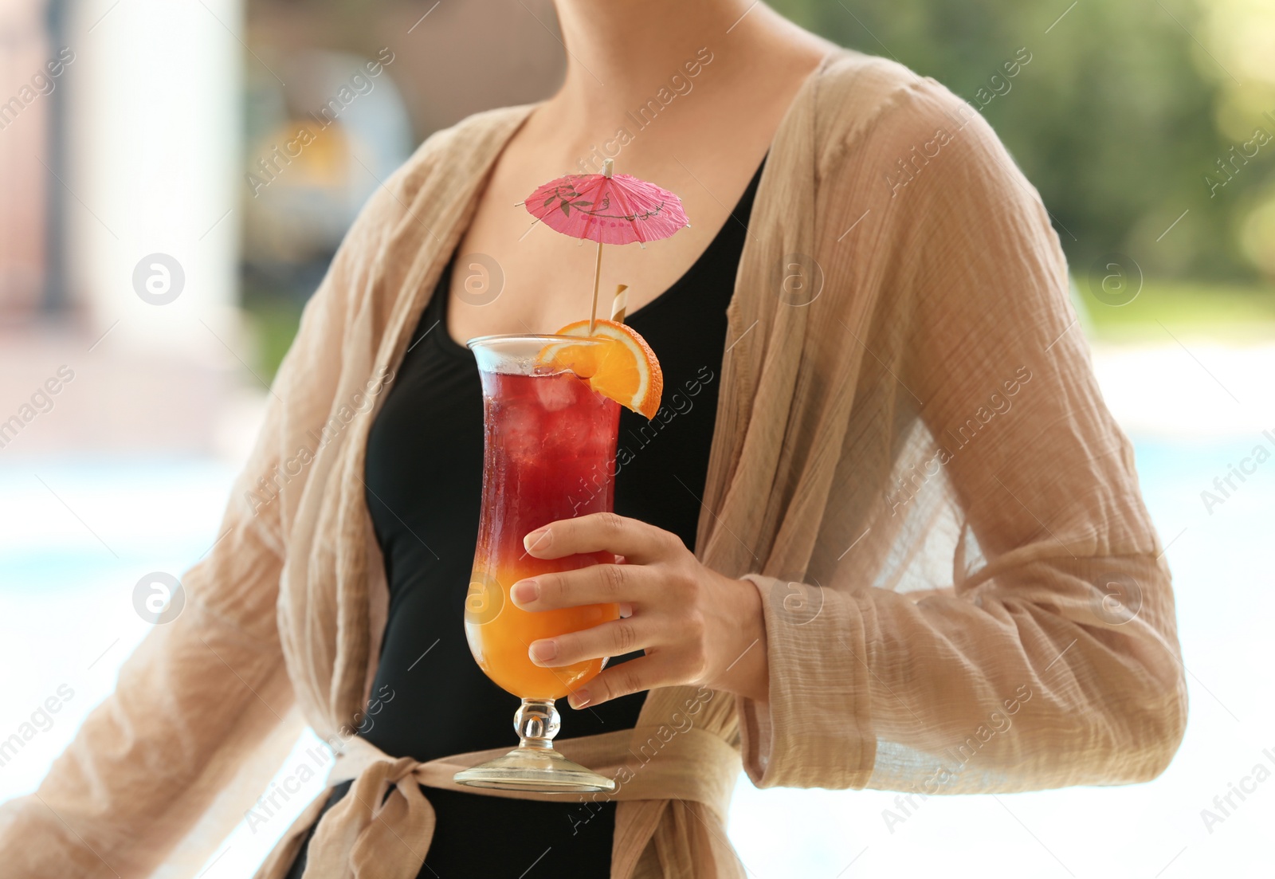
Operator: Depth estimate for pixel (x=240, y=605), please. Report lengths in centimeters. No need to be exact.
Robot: Pixel (x=240, y=605) appears at a camera distance of 112 centimeters.
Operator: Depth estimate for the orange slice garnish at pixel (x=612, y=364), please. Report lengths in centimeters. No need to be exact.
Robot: The orange slice garnish at pixel (x=612, y=364) appears at a camera distance of 81 centimeters.
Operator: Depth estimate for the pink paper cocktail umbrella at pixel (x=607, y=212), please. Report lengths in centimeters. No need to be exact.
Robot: The pink paper cocktail umbrella at pixel (x=607, y=212) appears at a camera distance of 82 centimeters.
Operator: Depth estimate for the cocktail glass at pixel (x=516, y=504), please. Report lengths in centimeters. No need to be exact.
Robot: The cocktail glass at pixel (x=516, y=504) appears at a camera distance of 86 centimeters.
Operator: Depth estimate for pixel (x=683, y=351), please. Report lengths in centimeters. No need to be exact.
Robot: Pixel (x=683, y=351) appears at a camera distance of 94 centimeters.
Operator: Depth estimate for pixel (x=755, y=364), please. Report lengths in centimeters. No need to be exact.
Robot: Pixel (x=755, y=364) appears at a camera distance of 94 centimeters.
